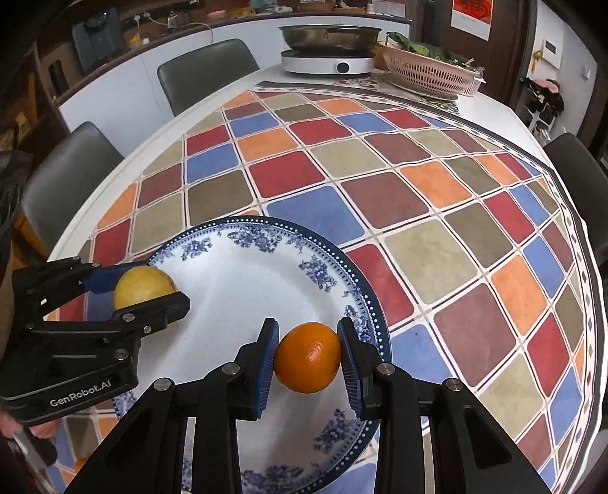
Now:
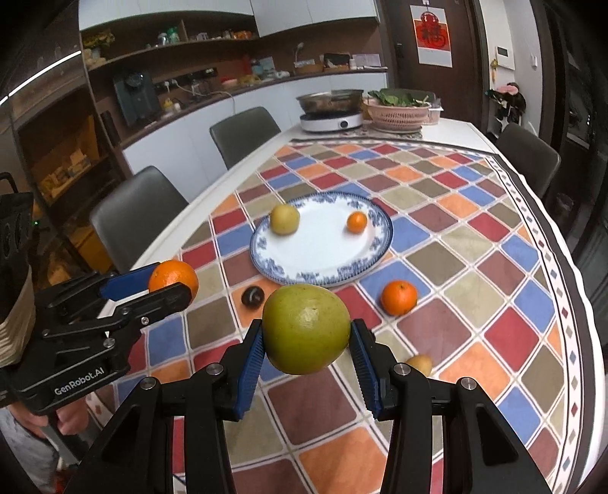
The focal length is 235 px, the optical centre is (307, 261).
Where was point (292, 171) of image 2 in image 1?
[232, 141]
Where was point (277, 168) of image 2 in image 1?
[214, 131]
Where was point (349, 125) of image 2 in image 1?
[350, 71]
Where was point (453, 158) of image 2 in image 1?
[506, 163]
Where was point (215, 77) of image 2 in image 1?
[200, 9]
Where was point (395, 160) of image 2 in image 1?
[421, 145]
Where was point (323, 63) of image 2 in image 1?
[334, 3]
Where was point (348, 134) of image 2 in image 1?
[347, 83]
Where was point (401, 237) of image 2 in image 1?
hidden
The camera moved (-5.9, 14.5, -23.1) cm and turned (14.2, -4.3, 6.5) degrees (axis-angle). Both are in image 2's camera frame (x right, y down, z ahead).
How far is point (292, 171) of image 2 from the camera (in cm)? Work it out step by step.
Same point in image 1: (232, 141)
Lens distortion: too large to triangulate
Depth by eye ~ 56.0 cm
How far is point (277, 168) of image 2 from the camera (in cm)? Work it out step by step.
Same point in image 1: (214, 131)
Lens distortion: too large to triangulate
Depth by eye ~ 59.3 cm
